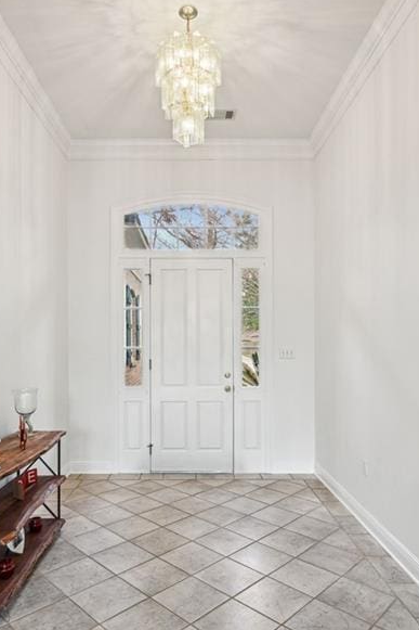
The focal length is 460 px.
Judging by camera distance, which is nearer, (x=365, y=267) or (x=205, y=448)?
(x=365, y=267)

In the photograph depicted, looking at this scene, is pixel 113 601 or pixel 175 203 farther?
pixel 175 203

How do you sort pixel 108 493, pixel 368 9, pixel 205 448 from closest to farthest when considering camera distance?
pixel 368 9
pixel 108 493
pixel 205 448

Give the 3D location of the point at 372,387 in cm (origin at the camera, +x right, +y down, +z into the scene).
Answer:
(114, 51, 321)

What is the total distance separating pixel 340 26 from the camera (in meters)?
3.12

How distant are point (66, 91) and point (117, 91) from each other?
0.43 metres

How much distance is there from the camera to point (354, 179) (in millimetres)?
3643

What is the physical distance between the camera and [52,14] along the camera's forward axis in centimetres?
292

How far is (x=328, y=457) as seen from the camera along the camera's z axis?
4212 mm

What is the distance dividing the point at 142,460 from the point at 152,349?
115 cm

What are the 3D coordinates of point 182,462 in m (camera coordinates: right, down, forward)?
(-0.28, 1.53, 4.64)

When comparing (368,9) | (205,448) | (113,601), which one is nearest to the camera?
(113,601)

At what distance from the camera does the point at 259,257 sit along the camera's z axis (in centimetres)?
478

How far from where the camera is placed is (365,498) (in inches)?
131

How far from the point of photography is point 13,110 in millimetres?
3336

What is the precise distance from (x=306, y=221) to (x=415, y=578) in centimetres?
335

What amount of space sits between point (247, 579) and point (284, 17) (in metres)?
3.42

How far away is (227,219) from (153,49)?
1.90 m

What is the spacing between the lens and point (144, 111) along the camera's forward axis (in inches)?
162

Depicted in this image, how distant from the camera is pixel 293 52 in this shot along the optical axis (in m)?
3.37

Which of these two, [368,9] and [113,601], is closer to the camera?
[113,601]

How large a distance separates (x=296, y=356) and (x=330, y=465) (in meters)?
1.13

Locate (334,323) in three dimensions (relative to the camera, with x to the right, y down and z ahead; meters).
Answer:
(1.10, 0.08, 4.10)
